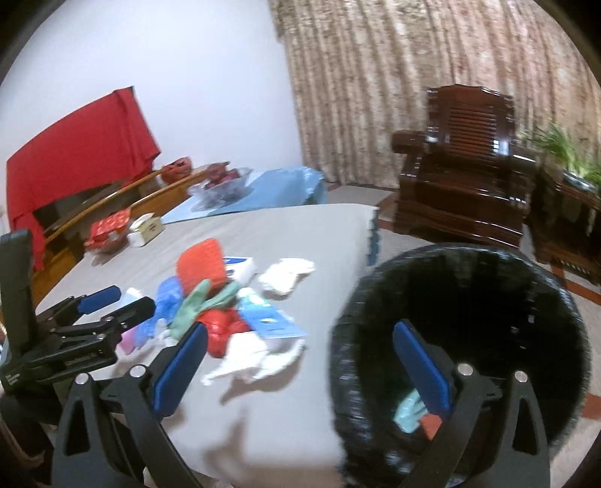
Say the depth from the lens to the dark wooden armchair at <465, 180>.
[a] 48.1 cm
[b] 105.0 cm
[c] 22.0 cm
b
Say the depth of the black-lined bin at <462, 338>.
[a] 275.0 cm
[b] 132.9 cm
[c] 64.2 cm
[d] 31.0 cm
d
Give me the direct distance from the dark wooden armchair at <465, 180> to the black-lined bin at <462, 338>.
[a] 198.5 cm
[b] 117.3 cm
b
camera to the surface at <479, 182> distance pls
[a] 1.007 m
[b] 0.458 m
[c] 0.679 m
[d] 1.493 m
a
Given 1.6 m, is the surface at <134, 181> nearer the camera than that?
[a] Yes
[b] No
a
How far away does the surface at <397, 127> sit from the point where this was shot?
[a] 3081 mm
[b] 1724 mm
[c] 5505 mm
b
